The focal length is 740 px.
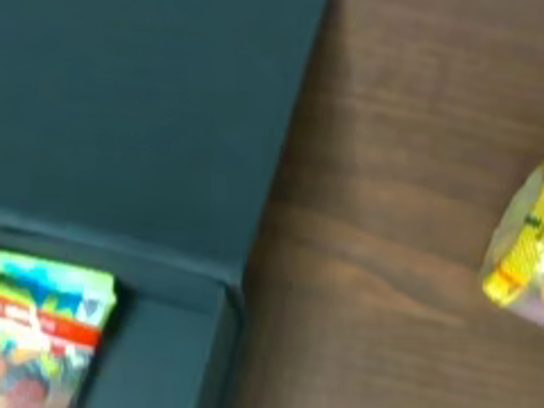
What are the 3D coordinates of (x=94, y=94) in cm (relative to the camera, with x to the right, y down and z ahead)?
(-6.5, -3.9, 26.6)

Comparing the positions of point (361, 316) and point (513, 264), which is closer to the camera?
point (513, 264)

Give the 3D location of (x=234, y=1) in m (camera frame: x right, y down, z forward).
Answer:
(-0.016, -0.081, 0.307)

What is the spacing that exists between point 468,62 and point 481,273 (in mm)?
91

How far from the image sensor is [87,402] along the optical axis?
0.941 ft

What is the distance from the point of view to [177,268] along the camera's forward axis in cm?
22.5

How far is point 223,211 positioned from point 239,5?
107mm

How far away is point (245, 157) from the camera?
0.252 m

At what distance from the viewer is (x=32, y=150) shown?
0.809ft

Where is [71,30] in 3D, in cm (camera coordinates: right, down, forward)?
(-7.8, -6.7, 28.8)

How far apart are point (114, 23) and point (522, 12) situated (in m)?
0.171

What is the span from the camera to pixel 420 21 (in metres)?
0.329

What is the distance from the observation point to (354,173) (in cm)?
31.1

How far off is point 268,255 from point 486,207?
0.090m

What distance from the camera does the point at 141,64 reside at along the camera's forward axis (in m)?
0.278

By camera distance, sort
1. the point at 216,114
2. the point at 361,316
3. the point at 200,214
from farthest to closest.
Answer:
the point at 361,316
the point at 216,114
the point at 200,214

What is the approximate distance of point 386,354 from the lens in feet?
0.957

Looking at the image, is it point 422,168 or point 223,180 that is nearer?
point 223,180

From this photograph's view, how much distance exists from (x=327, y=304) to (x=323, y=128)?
7.5 cm

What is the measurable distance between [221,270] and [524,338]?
0.139 metres

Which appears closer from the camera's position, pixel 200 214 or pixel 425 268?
pixel 200 214

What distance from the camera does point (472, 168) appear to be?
0.312 m

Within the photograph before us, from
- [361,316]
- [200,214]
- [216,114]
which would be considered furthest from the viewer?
[361,316]
